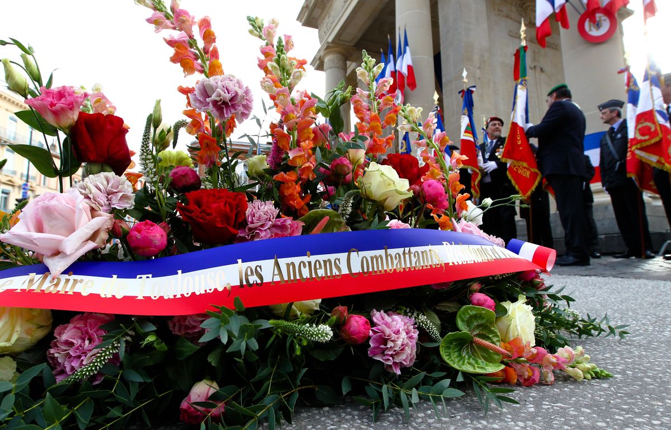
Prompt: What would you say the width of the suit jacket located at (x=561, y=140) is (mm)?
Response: Approximately 556 mm.

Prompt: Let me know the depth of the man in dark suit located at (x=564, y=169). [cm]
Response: Approximately 457.0 cm.

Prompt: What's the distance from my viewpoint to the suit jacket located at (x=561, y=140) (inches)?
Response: Approximately 182.1 in.

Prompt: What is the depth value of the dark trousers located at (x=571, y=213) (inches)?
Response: Approximately 175.8 in.

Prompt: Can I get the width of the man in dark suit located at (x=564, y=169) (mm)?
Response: Approximately 425 mm.

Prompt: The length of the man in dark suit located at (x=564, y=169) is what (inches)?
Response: Approximately 68.9 in.

